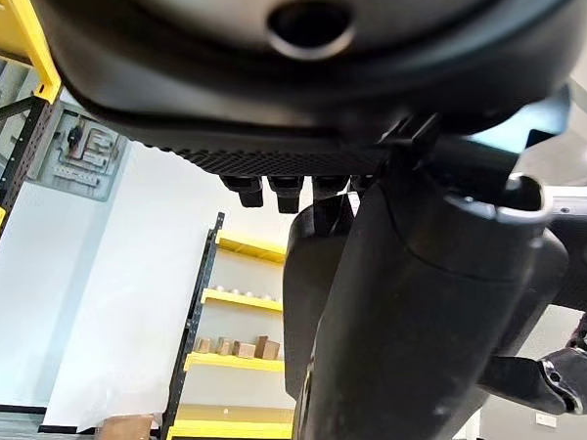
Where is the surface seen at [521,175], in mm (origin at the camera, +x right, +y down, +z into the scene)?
(49, -10, 62)

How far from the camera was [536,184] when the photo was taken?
0.06 metres

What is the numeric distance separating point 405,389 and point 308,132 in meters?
0.07

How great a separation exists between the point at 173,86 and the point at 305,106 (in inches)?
0.88

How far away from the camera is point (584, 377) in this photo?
112 mm

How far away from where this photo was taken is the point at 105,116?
2.36 inches

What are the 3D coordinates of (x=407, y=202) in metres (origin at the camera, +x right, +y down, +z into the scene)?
(0.024, -0.003, 0.061)

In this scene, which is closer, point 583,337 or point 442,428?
point 442,428

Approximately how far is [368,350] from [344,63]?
0.06 metres

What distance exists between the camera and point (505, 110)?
54mm

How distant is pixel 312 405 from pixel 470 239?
71 mm

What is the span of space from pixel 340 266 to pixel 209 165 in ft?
0.15

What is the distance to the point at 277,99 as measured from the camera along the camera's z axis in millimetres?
52

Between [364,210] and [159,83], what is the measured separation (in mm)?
49

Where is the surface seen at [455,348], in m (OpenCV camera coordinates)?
(0.036, 0.029, 0.063)

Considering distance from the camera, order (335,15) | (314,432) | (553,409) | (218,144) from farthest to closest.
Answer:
1. (553,409)
2. (314,432)
3. (218,144)
4. (335,15)

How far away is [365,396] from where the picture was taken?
73 mm

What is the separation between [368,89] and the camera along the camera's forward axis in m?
0.05

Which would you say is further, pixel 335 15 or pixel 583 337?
pixel 583 337

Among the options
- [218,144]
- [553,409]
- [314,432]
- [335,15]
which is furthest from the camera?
[553,409]

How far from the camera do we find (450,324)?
62mm

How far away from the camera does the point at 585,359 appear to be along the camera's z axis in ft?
0.39
